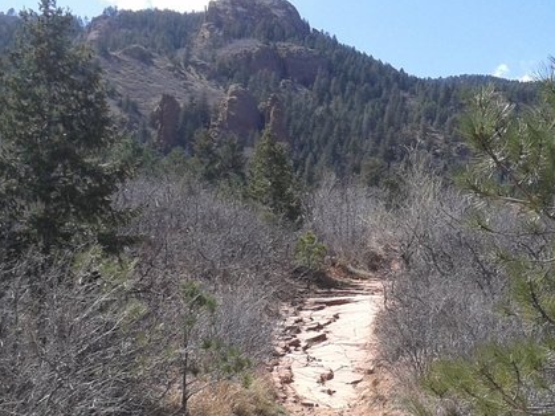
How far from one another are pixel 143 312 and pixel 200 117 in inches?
2536

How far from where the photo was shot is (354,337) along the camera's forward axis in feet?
44.4

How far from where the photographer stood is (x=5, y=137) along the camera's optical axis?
8434 mm

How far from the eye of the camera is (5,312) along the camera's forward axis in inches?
241

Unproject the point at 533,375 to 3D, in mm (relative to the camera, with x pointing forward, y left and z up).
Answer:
(3186, -1111, -728)

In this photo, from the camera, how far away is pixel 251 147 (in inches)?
2588

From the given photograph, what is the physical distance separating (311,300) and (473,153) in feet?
47.5

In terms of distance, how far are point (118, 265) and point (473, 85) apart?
15.5ft

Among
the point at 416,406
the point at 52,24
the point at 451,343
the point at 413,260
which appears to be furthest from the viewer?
the point at 413,260

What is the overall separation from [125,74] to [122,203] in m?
63.2

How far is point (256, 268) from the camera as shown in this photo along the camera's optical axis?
1682 cm

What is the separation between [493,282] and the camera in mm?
9389

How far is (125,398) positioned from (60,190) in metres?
2.99

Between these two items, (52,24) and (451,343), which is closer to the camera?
(451,343)

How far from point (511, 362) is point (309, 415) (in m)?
6.45

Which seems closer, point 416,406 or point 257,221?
point 416,406

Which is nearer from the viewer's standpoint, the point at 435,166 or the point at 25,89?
the point at 25,89

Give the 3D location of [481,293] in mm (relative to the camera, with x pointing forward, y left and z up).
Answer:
(9053, -2504, -1048)

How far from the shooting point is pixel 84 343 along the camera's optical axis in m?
5.74

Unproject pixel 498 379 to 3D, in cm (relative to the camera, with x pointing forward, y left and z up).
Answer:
(326, -98, -76)

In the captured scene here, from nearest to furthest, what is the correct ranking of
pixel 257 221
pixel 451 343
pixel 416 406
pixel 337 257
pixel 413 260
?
1. pixel 416 406
2. pixel 451 343
3. pixel 413 260
4. pixel 257 221
5. pixel 337 257

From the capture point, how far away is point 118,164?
8.49 metres

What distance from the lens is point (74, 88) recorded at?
860 cm
